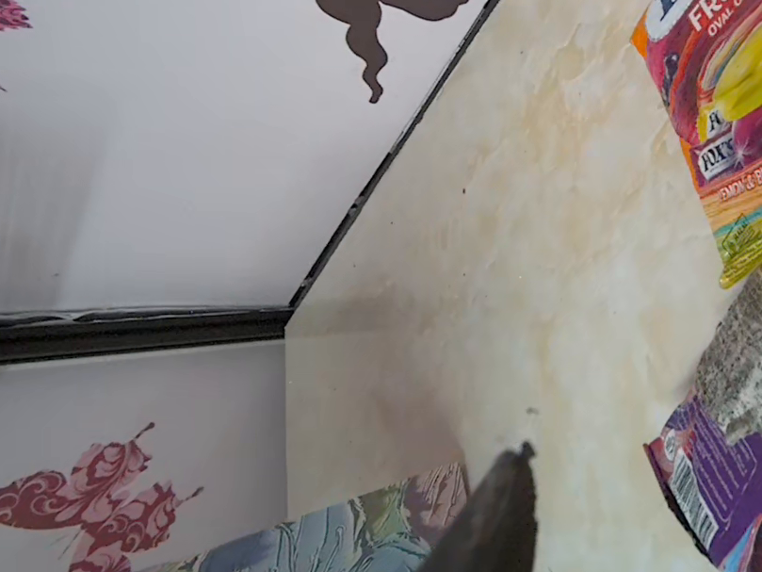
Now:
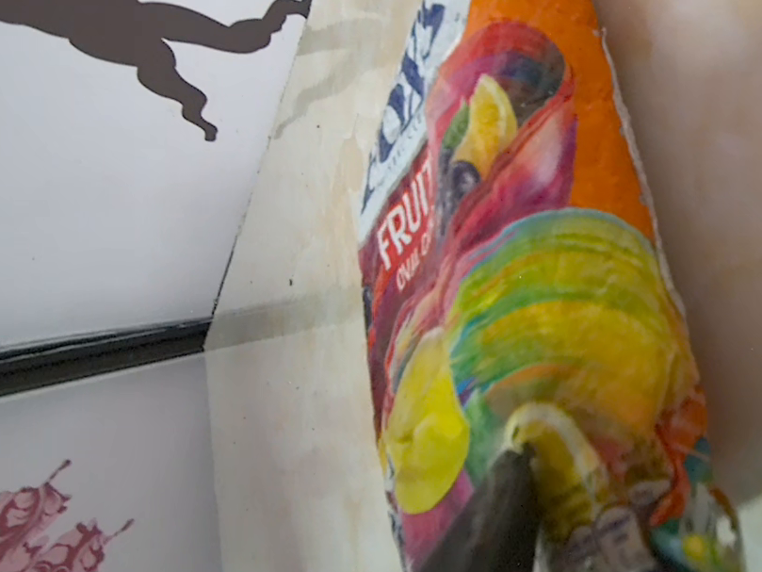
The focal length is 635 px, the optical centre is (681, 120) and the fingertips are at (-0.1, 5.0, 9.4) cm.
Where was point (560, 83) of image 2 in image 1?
out of view
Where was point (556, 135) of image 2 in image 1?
out of view
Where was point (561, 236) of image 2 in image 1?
out of view
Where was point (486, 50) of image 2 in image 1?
out of view
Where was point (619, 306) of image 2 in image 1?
out of view
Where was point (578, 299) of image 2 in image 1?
out of view
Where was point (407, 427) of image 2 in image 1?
[746, 72]
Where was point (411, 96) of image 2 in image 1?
out of view
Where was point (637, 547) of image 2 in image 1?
out of view
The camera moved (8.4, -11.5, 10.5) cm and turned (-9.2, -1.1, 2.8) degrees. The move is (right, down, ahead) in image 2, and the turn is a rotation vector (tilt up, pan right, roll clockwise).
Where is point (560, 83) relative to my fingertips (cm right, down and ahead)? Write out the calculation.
Match in image 1: out of view, so can't triangulate
Depth by eye ≈ 11.6 cm
Right of the camera = (x - centre x) · depth / focal length = (560 - 681) · 11.6 / 635 = -2.2 cm
Down from the camera = (y - centre y) · depth / focal length = (83 - 120) · 11.6 / 635 = -0.7 cm
From the fingertips = (right, down, depth) - fingertips = (-2.2, -0.7, 11.6) - (-0.1, 5.0, 9.4) = (-2.1, -5.7, 2.2) cm
Between the fingers? no
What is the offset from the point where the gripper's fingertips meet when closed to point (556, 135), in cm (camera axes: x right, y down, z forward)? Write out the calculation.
Match in image 1: out of view, so can't triangulate
Depth by eye ≈ 11.1 cm
Right of the camera = (x - centre x) · depth / focal length = (556 - 681) · 11.1 / 635 = -2.2 cm
Down from the camera = (y - centre y) · depth / focal length = (135 - 120) · 11.1 / 635 = 0.3 cm
From the fingertips = (right, down, depth) - fingertips = (-2.2, 0.3, 11.1) - (-0.1, 5.0, 9.4) = (-2.1, -4.7, 1.7) cm
Between the fingers? no
